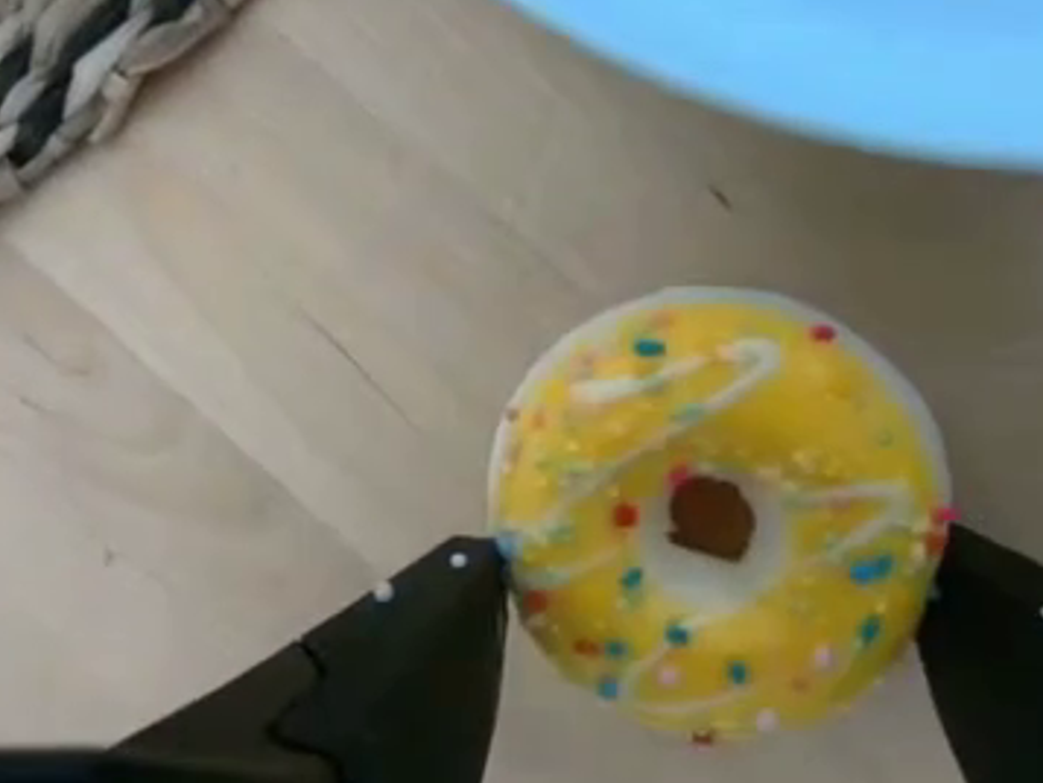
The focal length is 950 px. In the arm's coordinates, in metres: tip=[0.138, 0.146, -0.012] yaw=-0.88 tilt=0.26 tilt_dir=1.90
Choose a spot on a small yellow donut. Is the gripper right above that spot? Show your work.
Small yellow donut: at (723, 509)
Spot straight below the gripper: (720, 569)
Gap right in the picture ≈ 0.002 m
Gap up in the picture ≈ 0.012 m
Picture right, in the arm's axes = (cos(yaw), sin(yaw)) = (cos(-0.88), sin(-0.88)) = (0.637, -0.771)
Picture up, in the arm's axes = (-sin(yaw), cos(yaw)) = (0.771, 0.637)
Move = gap right × picture right + gap up × picture up = 0.002 × (0.637, -0.771) + 0.012 × (0.771, 0.637) = (0.011, 0.006) m
Target = tip + move = (0.138, 0.146) + (0.011, 0.006) = (0.149, 0.152) m
Distance to move = √(0.011² + 0.006²) = 0.013 m
Lined up (within 0.02 m)? 0.013 < 0.02, so yes
